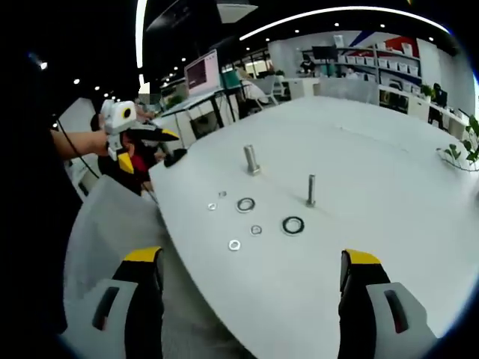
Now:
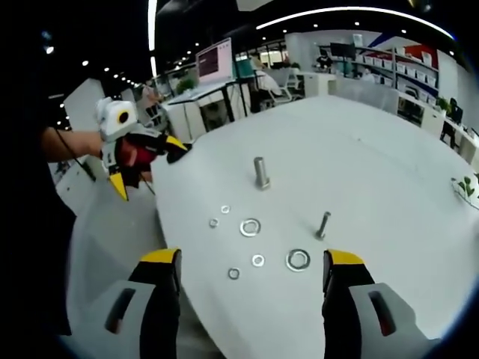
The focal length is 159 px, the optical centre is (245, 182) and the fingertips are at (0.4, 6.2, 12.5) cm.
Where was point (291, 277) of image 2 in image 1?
[287, 241]
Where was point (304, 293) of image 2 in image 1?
[301, 256]
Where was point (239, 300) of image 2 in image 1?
[242, 268]
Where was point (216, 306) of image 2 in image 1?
[219, 280]
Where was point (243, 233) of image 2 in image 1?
[239, 211]
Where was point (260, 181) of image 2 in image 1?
[251, 167]
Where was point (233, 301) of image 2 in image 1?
[236, 270]
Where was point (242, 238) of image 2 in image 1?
[239, 214]
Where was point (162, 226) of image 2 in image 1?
[163, 218]
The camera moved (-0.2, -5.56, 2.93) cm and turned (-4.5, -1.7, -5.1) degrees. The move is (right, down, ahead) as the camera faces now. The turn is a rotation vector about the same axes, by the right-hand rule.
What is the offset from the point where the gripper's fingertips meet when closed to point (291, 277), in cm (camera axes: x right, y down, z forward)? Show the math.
Same point in image 1: (287, 241)
Lens distortion: too large to triangulate
Depth by eye ≈ 18.0 cm
Right of the camera ≈ 6.2 cm
Down from the camera ≈ 12.7 cm
Offset = (right, down, depth) - fingertips = (6.2, 12.7, 18.0) - (0.4, 6.2, 12.5) = (5.8, 6.5, 5.5) cm
Between the fingers? no
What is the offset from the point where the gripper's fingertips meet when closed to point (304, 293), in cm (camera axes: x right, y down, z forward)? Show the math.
Same point in image 1: (301, 256)
Lens distortion: too large to triangulate
Depth by eye ≈ 15.8 cm
Right of the camera ≈ 7.6 cm
Down from the camera ≈ 14.3 cm
Offset = (right, down, depth) - fingertips = (7.6, 14.3, 15.8) - (0.4, 6.2, 12.5) = (7.2, 8.1, 3.3) cm
Between the fingers? no
